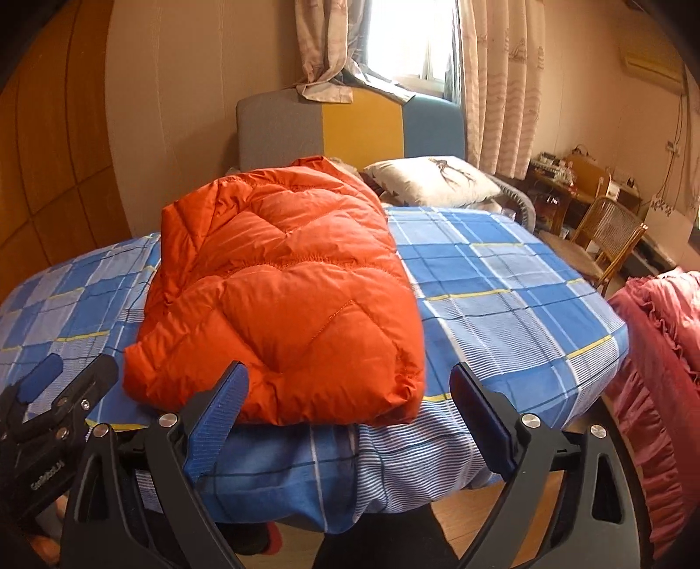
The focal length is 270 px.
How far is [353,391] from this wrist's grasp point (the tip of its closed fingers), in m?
0.035

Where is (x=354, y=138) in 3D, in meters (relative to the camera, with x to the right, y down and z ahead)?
(0.020, -0.684, 1.060)

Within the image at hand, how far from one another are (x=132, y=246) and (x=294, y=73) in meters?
1.172

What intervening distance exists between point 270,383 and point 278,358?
1.7 cm

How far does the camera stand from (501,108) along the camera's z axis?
3.569ft

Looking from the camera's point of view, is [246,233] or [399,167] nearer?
[246,233]

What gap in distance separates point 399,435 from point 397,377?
0.283 ft

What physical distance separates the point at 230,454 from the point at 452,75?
1.740 m

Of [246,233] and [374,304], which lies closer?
[374,304]

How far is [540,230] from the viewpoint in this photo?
3.667ft

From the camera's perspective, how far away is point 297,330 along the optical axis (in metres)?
0.174

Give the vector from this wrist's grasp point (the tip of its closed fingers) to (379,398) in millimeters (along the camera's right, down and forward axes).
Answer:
(17, 28, 27)

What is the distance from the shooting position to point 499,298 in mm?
380

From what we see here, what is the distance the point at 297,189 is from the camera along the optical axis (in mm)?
285

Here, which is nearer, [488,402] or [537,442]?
[537,442]

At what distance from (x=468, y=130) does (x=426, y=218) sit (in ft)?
3.294

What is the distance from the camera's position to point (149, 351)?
162 mm

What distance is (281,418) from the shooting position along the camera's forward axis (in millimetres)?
157

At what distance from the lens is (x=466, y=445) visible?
201 millimetres

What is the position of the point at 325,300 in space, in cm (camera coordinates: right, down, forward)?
(-1.7, 0.5, 18.5)

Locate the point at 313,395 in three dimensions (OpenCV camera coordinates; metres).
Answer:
(-0.022, 0.062, 0.156)

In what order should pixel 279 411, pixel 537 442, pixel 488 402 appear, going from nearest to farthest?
pixel 537 442 → pixel 488 402 → pixel 279 411

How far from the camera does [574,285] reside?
425mm

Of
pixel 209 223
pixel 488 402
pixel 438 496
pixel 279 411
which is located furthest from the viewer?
pixel 209 223

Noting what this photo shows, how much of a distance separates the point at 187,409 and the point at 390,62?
170.1 centimetres

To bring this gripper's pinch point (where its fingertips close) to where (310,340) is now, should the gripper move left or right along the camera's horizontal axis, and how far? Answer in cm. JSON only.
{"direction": "left", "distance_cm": 2.6}

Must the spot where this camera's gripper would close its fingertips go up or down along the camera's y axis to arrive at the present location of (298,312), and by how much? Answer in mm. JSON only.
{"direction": "up", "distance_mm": 24}
